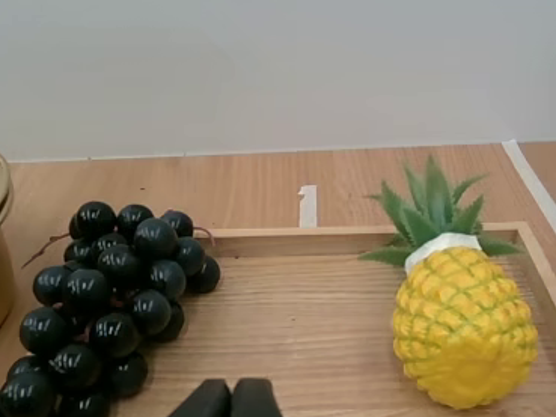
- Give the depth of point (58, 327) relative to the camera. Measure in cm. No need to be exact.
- around 25 cm
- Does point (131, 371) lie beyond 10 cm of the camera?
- yes
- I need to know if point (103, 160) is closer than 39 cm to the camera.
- no
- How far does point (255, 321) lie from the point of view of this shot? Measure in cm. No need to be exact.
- around 31 cm
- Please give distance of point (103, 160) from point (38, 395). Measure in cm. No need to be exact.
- around 30 cm
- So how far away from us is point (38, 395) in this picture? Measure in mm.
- around 224 mm
